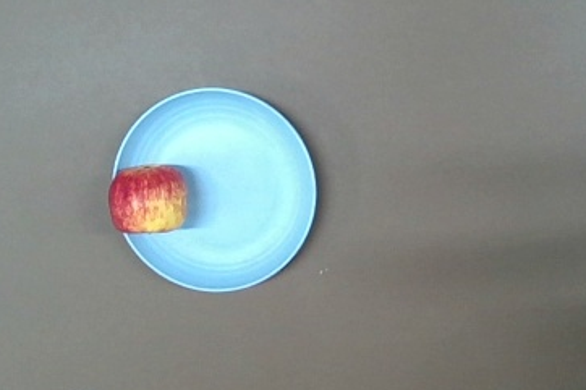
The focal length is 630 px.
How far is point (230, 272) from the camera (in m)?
0.631
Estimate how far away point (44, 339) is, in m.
0.666
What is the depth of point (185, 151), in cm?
62.5
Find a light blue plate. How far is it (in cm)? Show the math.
Position in the image: (242, 157)
Edge pixels: (199, 90), (234, 289)
Size in the image = √((234 − 199)² + (289 − 90)²) = 202 px
Actual size ≈ 19.9 cm
Distance = focal length × actual size ÷ size in the image = 630 × 19.9 ÷ 202 = 62.1 cm
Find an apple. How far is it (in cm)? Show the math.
Position in the image: (148, 195)
Edge pixels: (109, 199), (186, 199)
Size in the image = 186 − 109 = 77 px
Actual size ≈ 7.0 cm
Distance = focal length × actual size ÷ size in the image = 630 × 7.0 ÷ 77 = 57.3 cm
